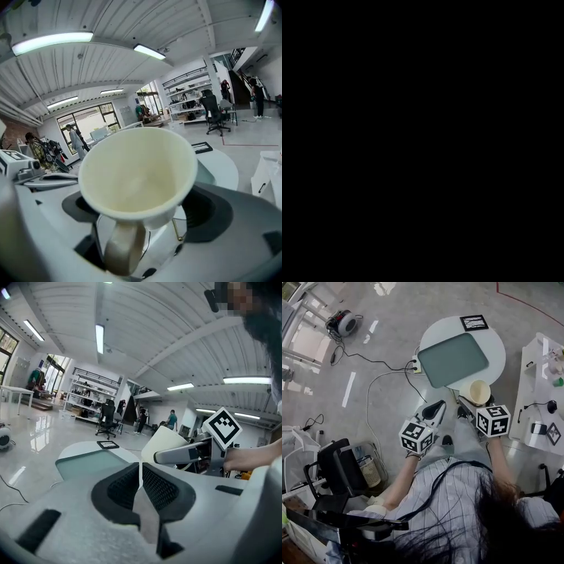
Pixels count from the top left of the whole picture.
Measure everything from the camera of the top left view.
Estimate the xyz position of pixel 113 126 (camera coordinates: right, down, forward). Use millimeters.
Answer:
(-1897, -996, 5467)

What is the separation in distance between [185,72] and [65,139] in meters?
11.03

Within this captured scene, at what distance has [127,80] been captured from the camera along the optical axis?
140.90 inches

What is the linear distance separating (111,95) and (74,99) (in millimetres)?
2818

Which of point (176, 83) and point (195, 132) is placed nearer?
point (195, 132)

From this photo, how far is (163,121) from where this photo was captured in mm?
4768

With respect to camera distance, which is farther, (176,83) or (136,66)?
(176,83)

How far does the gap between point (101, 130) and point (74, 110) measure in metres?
3.45

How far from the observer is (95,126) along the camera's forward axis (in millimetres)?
4699

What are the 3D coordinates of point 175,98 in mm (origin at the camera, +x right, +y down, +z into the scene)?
(1692, -2060, 3596)

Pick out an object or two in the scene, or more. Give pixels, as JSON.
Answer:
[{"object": "cup", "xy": [138, 171]}]

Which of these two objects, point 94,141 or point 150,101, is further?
point 150,101

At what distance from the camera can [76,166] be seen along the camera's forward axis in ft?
10.04

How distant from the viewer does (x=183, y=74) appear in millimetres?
6273

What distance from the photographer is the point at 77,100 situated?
11.313 ft

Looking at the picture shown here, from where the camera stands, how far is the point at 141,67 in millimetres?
2786

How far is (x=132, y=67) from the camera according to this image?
2598 millimetres

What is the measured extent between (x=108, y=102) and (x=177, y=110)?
4.35m
